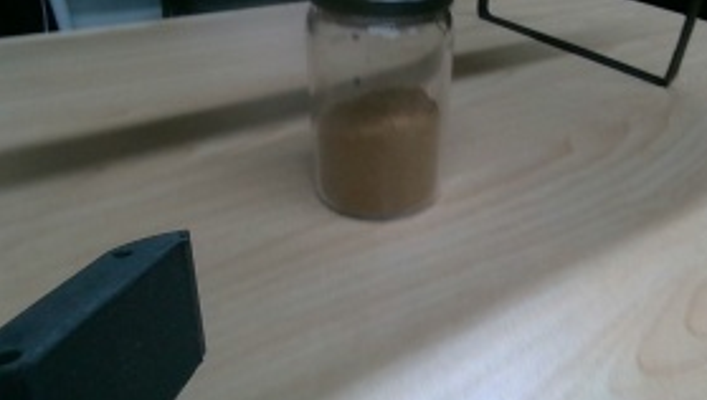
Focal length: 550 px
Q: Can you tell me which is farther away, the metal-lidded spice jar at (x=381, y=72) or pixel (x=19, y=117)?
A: Pixel (x=19, y=117).
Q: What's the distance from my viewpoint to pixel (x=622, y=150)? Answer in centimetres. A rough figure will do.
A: 24 centimetres.
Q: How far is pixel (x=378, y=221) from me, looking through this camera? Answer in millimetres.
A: 188 millimetres.
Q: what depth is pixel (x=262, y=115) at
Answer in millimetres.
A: 267 millimetres.
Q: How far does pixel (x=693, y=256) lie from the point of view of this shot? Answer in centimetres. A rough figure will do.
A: 17 centimetres.
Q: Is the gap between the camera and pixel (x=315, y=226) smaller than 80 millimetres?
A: No.
